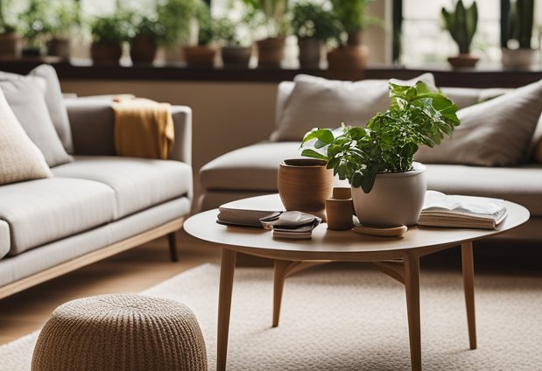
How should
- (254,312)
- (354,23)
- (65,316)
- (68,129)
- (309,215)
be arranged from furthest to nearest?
(354,23)
(68,129)
(254,312)
(309,215)
(65,316)

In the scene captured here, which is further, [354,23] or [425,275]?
[354,23]

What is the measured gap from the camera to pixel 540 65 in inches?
283

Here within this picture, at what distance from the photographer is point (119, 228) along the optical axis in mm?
5099

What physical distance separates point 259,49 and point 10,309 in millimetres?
2824

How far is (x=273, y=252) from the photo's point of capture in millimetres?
3557

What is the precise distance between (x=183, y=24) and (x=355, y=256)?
3905 mm

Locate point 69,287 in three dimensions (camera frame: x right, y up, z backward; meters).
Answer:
(-0.85, -0.43, -5.19)

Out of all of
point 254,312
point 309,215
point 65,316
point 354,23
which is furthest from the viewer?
point 354,23

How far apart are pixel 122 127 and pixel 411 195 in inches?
95.4

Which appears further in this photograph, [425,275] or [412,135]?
[425,275]

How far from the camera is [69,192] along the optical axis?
4769 mm

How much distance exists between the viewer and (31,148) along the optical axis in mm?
5091

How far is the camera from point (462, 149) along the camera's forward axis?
578 cm

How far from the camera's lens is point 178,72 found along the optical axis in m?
7.18

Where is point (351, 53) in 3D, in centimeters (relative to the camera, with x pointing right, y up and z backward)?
(46, 75, -693)

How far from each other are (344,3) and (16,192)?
9.39 ft

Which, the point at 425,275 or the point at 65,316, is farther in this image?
the point at 425,275

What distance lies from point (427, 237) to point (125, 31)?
3.97 meters

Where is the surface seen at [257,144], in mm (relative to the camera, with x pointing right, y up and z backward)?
(-68, 210, -6286)

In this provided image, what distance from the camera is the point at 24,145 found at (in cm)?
505

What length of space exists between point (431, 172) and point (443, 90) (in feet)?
3.45

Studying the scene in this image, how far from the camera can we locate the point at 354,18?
22.7 ft
